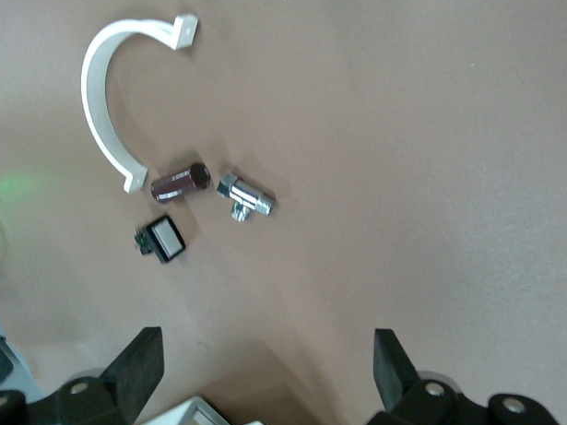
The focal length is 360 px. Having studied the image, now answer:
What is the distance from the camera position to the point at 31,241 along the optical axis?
1.820 ft

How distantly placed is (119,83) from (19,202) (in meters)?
0.285

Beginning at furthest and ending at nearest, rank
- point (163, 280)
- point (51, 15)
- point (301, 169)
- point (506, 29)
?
point (163, 280), point (51, 15), point (301, 169), point (506, 29)

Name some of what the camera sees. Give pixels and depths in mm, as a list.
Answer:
- small square-faced switch (161, 240): 416 mm
- white curved clamp (96, 104): 383 mm
- chrome valve fitting (244, 196): 354 mm

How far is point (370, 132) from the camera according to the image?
304 millimetres

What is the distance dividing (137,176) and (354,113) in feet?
0.812

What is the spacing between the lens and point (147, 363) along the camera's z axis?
0.135 m

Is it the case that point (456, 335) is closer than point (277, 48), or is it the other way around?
point (277, 48)

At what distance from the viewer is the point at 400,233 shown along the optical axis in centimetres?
33.3

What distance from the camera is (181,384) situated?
0.575m

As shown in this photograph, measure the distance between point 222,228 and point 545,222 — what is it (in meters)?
0.308

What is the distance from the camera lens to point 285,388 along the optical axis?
486 millimetres

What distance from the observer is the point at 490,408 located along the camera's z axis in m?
0.098

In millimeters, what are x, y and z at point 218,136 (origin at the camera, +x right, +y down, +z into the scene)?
(-65, -76, 360)

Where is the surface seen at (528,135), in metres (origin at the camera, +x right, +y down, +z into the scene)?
(0.184, -0.058, 0.263)

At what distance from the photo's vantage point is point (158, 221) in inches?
16.49

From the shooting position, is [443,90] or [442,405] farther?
[443,90]

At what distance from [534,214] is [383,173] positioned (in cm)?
12.4
